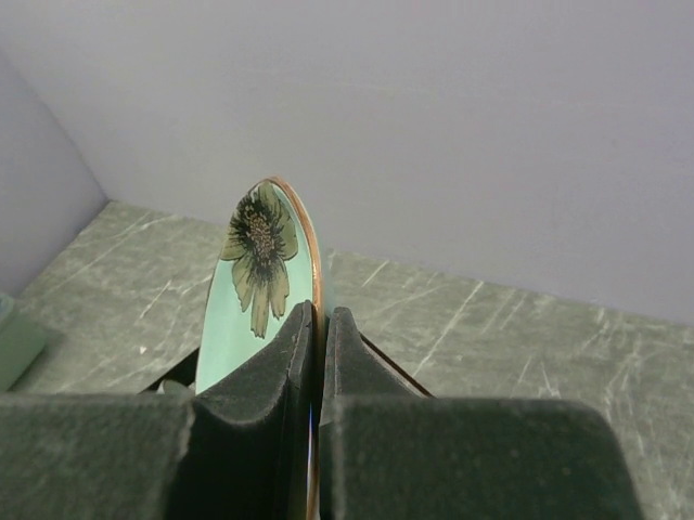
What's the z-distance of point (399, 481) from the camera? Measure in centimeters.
3.0 cm
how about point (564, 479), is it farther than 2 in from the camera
no
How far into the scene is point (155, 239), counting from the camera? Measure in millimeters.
884 mm
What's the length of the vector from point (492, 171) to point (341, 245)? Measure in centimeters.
30.1 cm
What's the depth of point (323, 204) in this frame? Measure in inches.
28.5 in
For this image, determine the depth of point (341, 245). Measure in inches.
30.7 in
